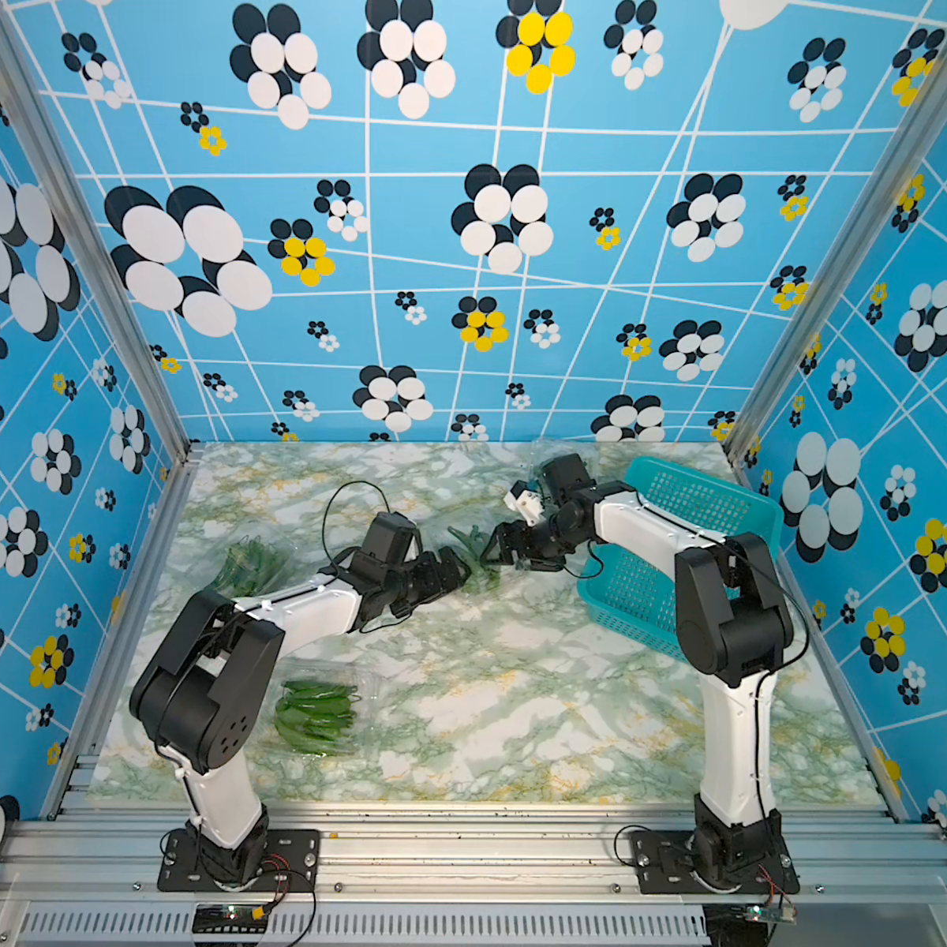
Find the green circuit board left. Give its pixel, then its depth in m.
(206, 915), 0.732 m
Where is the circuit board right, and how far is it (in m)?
(727, 922), 0.713 m
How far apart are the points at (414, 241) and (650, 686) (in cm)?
79.6
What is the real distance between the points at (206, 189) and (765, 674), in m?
0.972
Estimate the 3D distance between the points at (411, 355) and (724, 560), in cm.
68.6
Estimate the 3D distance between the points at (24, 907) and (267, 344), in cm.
90.1
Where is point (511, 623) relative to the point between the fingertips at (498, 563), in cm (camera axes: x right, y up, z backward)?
2.0, -9.7, 2.0
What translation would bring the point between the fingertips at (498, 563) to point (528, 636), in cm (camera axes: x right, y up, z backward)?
4.5, -11.7, 3.2
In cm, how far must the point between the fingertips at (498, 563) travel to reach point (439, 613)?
13.1
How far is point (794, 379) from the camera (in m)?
1.071
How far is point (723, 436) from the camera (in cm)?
124.3
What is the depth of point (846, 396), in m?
0.953
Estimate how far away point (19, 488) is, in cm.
77.8
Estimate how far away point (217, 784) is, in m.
0.550
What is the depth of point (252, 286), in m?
0.986
